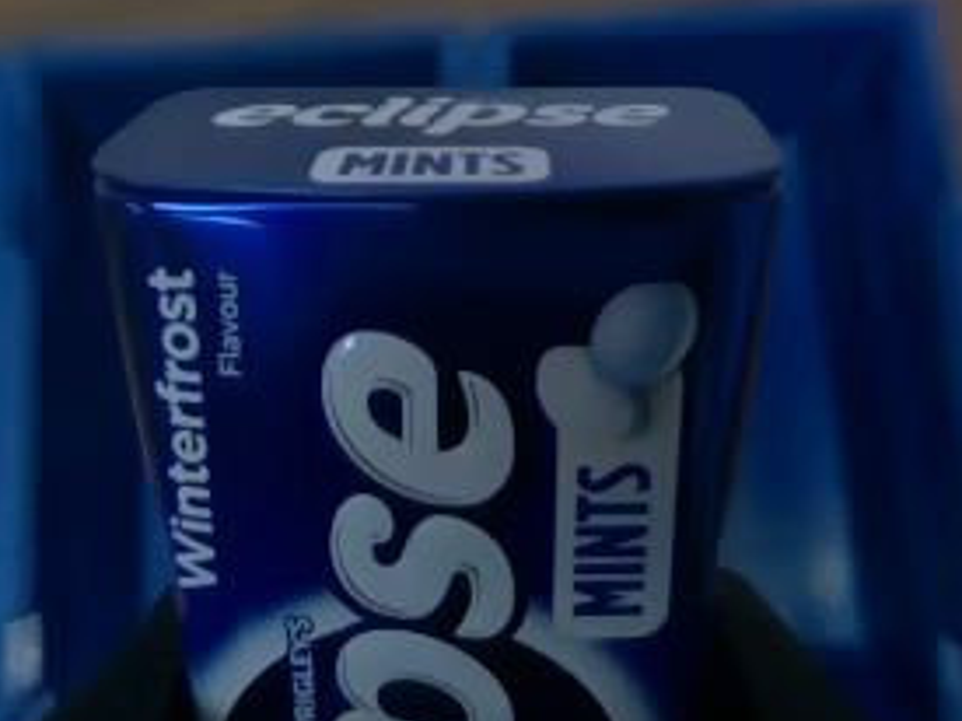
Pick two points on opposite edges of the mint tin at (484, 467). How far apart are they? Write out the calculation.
Real size ≈ 3.3 cm
Endpoints: (155, 467), (729, 467)
Apparent size = 729 - 155 = 574 px
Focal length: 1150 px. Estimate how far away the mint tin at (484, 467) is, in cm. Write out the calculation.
Distance from the camera = focal length × real size / apparent size = 1150 × 3.3 / 574 = 6.6 cm
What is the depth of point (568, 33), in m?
0.25
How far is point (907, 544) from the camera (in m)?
0.26
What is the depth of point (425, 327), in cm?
6.1
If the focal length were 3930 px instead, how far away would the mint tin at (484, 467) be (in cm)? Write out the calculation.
Distance from the camera = focal length × real size / apparent size = 3930 × 3.3 / 574 = 22.6 cm
